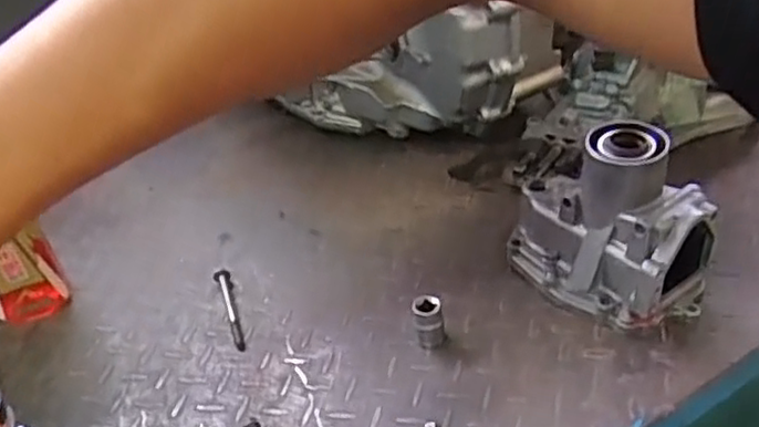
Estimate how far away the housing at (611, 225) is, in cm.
61.4
